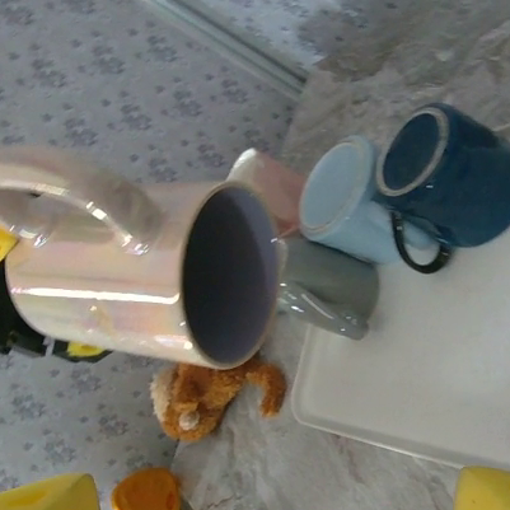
If the camera wanted to lean toward the light blue mug at (x=344, y=216), which way would it lean, left or right?
Answer:
right
Rotate the picture 90 degrees clockwise: which edge, bottom or top, is the light blue mug at (x=344, y=216) now closer to?
Answer:
bottom
